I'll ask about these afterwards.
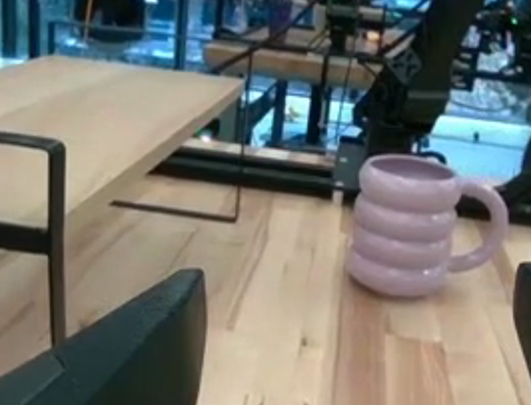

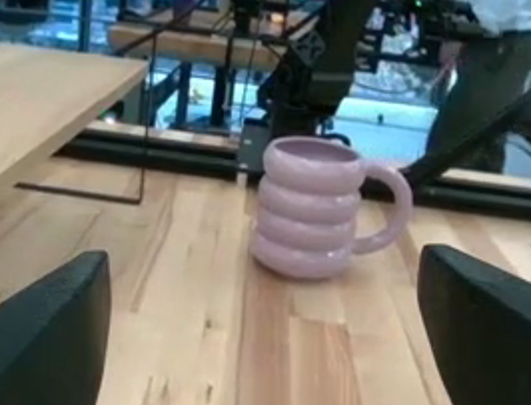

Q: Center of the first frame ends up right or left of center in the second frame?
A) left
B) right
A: A
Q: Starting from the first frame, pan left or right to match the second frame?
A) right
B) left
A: A
